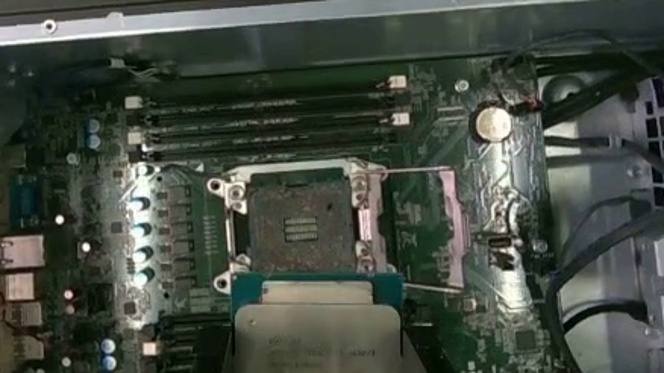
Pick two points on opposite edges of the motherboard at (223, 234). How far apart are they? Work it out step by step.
Actual size ≈ 29.8 cm
Endpoints: (5, 237), (547, 231)
Apparent size = √((547 - 5)² + (237 - 231)²) = 542 px
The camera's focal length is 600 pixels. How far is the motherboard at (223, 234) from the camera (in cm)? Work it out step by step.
Distance = focal length · actual size / apparent size = 600 · 29.8 / 542 = 33.0 cm
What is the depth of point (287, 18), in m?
0.20
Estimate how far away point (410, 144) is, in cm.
34.5
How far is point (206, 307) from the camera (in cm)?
34.0
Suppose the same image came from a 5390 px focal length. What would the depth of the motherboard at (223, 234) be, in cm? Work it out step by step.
Distance = focal length · actual size / apparent size = 5390 · 29.8 / 542 = 296.4 cm
